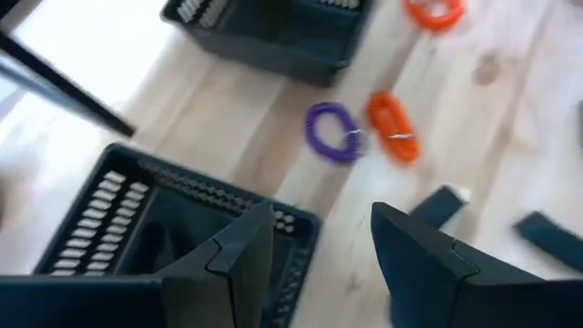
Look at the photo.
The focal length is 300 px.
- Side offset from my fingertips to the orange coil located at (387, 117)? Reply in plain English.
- Taken left-right from the claw, the orange coil located at (387, 117) is located 6.7cm right.
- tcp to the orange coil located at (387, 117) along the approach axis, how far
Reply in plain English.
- The axial distance from the jaws to the orange coil located at (387, 117) is 14.6cm.
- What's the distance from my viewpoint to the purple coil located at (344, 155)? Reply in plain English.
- The camera is separated from the purple coil located at (344, 155) by 23.3cm.
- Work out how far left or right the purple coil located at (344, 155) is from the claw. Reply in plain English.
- To line the gripper up with the purple coil located at (344, 155), it needs to move 3.0cm right.
